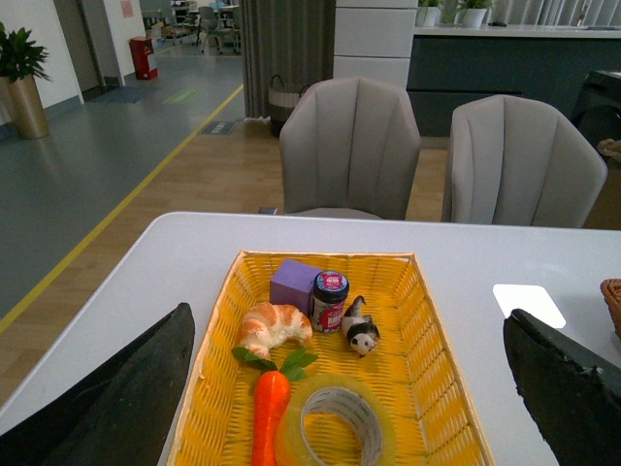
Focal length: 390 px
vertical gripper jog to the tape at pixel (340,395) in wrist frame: 26.9 centimeters down.
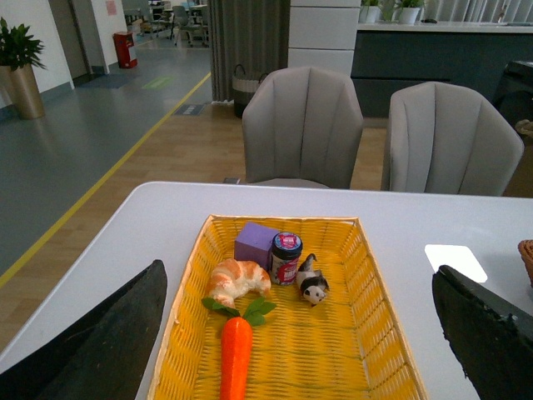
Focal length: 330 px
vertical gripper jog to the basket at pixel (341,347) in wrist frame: 32.4 centimeters down.
